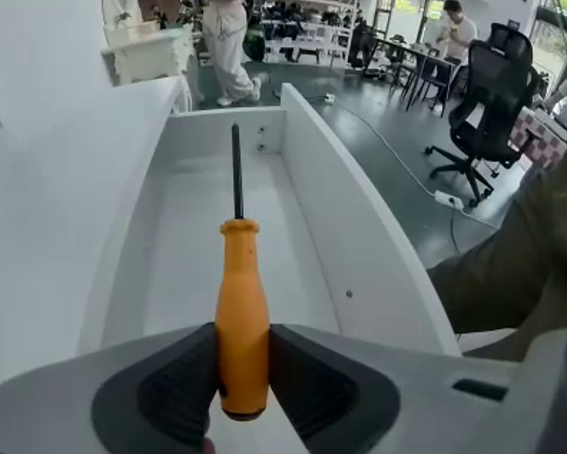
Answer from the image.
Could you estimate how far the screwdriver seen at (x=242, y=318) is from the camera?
About 100 mm
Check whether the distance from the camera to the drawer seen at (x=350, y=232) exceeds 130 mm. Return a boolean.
True
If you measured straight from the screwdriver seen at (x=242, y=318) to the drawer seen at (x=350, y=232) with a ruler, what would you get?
About 117 mm
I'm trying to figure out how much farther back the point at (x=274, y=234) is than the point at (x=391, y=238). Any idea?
About 129 mm
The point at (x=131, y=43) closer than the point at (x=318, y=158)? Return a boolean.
False
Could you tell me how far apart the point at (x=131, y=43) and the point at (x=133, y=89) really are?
About 1115 mm
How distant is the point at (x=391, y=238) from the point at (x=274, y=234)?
About 151 mm
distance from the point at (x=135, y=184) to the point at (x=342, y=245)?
About 176 mm
